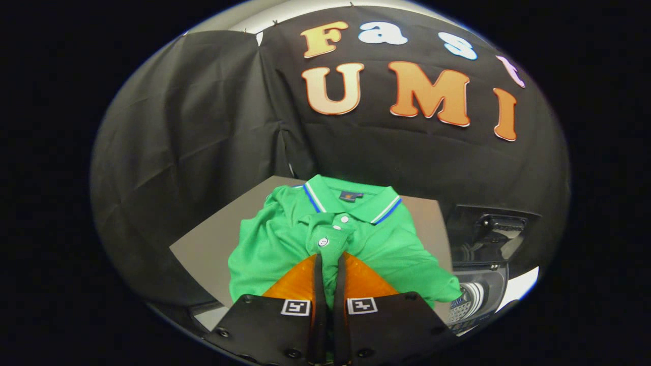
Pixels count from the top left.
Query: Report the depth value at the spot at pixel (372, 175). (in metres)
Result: Around 0.86 m.
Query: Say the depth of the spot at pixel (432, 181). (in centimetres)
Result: It's about 72 cm away.
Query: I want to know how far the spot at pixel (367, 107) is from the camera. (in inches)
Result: About 26 in.
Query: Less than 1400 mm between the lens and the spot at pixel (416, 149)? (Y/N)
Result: Y.
